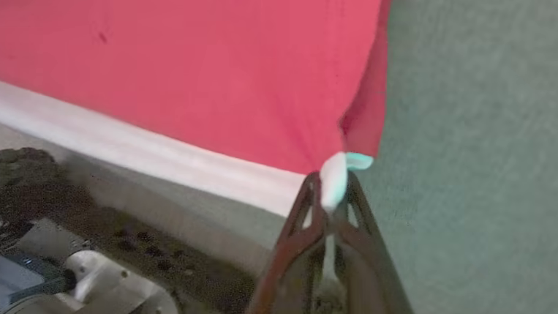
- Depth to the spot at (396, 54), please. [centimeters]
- 16.2 cm
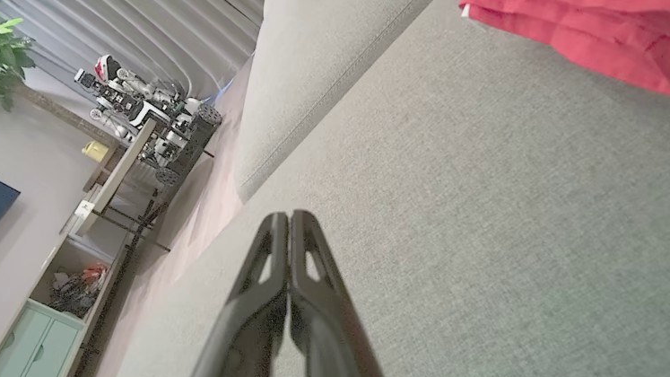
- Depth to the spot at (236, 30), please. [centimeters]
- 386.0 cm
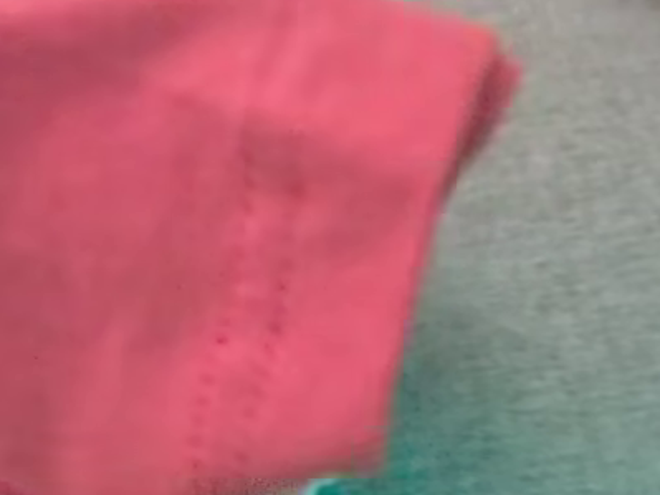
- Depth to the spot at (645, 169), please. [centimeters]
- 12.5 cm
